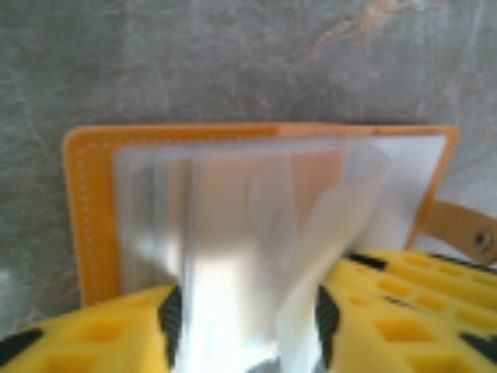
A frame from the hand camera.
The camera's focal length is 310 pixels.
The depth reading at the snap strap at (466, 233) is 15 centimetres.
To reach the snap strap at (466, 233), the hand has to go right.
